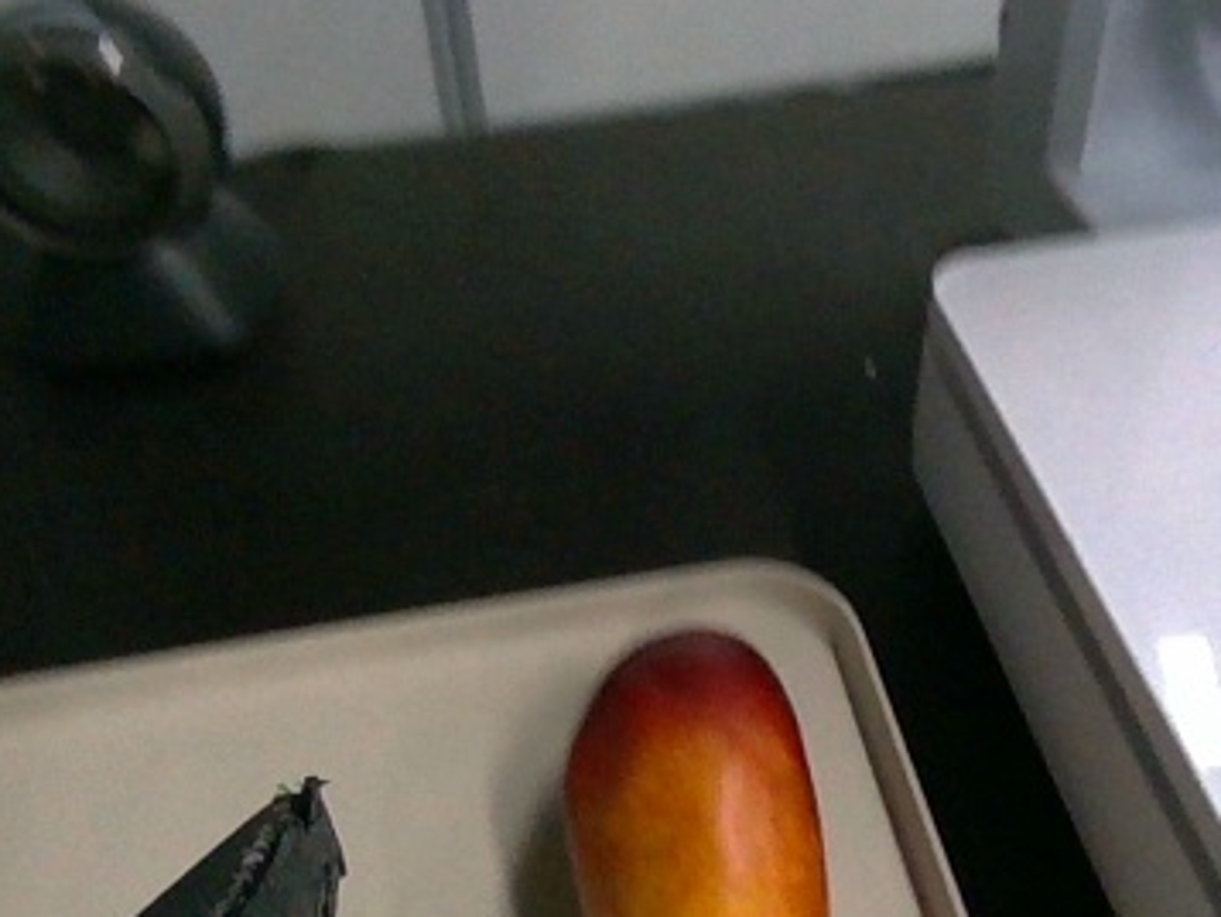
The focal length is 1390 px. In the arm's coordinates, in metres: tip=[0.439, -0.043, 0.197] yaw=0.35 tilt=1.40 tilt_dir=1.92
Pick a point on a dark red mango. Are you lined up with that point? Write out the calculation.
Dark red mango: at (699, 860)
Spot straight below the gripper: below the image
Offset right in the image ~ -0.021 m
Offset up in the image ~ 0.118 m
Image right, in the arm's axes = (cos(yaw), sin(yaw)) = (cos(0.35), sin(0.35)) = (0.939, 0.343)
Image up, in the arm's axes = (-sin(yaw), cos(yaw)) = (-0.343, 0.939)
Move = offset right * image right + offset up * image up = -0.021 * (0.939, 0.343) + 0.118 * (-0.343, 0.939) = (-0.060, 0.104) m
Target = tip + move = (0.439, -0.043) + (-0.060, 0.104) = (0.379, 0.061) m
Length of the move = sqrt((-0.060)**2 + 0.104**2) = 0.120 m
Lined up (within 0.02 m)? 0.120 >= 0.02, so no
